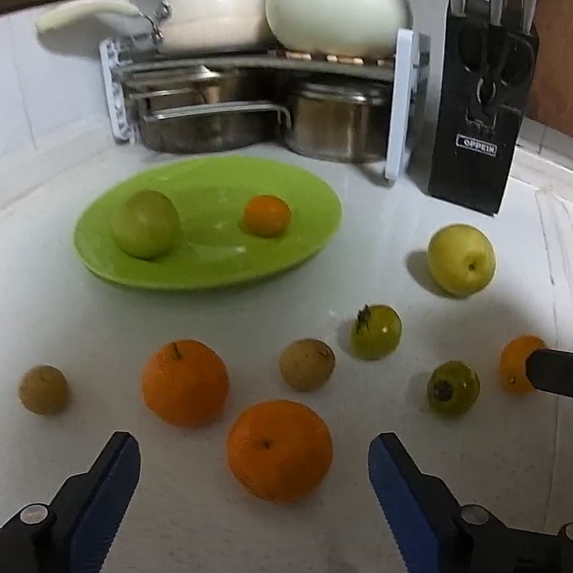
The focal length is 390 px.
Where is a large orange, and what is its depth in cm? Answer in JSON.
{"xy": [279, 448], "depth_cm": 13.8}
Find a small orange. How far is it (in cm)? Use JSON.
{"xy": [268, 215], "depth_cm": 27.5}
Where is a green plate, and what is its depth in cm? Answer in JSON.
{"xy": [296, 250], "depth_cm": 25.8}
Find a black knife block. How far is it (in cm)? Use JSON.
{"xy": [482, 118], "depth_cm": 28.1}
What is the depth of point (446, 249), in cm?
22.5
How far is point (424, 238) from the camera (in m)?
0.30
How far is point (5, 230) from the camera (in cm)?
34.9
